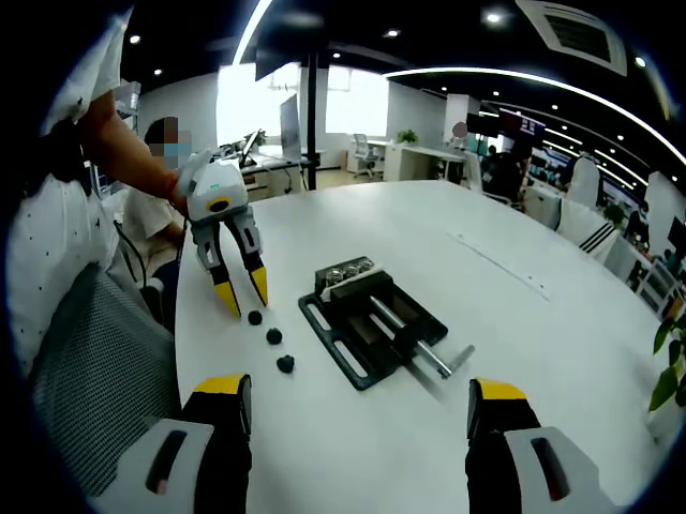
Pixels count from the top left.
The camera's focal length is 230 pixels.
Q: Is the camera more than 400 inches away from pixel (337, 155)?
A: No.
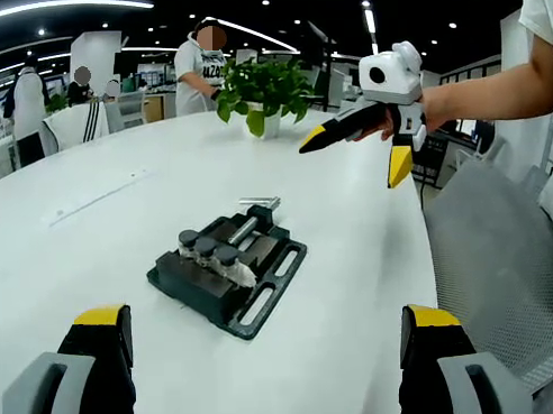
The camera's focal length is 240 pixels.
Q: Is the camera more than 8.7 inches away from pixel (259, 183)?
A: Yes.
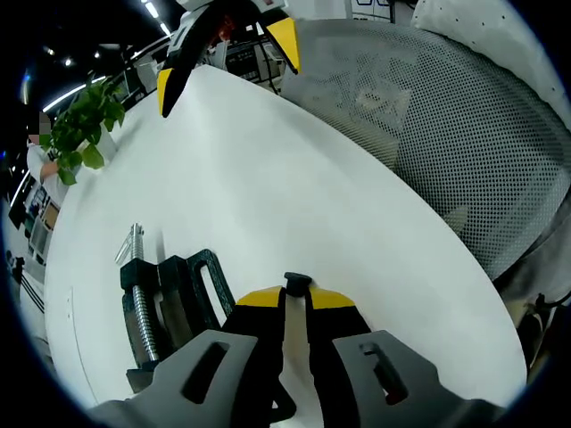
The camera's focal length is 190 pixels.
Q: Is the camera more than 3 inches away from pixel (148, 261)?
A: Yes.
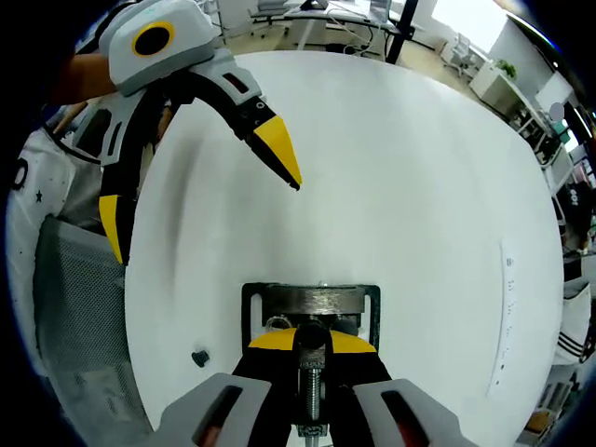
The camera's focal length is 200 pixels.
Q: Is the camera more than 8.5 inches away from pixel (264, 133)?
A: No.
